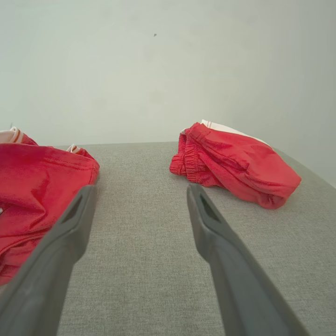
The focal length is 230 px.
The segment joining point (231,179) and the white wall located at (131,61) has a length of 41 centimetres.
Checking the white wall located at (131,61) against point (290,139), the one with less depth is the white wall located at (131,61).
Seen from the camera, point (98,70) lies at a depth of 55 centimetres.
